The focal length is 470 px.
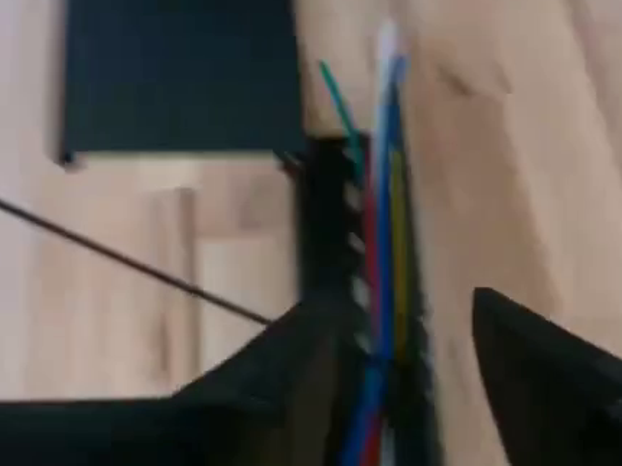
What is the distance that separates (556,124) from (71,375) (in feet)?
0.97

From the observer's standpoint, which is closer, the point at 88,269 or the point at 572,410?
the point at 572,410

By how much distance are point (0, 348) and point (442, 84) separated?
283mm

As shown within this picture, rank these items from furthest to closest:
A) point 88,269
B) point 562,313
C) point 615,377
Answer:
point 88,269 → point 562,313 → point 615,377

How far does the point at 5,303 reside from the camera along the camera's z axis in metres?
0.27

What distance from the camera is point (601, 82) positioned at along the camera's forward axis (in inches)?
10.12

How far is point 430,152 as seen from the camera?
262mm

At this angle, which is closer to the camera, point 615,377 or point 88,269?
point 615,377

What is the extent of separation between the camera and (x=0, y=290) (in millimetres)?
275

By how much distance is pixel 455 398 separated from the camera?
0.22 m

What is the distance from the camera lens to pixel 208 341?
24.4 centimetres

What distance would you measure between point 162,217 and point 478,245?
0.577 feet

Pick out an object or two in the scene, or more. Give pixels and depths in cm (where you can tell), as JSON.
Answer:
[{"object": "cables", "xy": [380, 227]}, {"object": "thin ziptie", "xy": [78, 241], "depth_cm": 27.4}]

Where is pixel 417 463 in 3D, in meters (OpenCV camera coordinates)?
(0.047, 0.102, 0.202)

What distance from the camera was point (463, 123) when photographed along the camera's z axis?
264 mm

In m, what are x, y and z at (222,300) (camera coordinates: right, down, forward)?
(-0.044, 0.035, 0.249)

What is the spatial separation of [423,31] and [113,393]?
27.3 cm

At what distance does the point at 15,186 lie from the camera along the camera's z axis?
0.978 ft
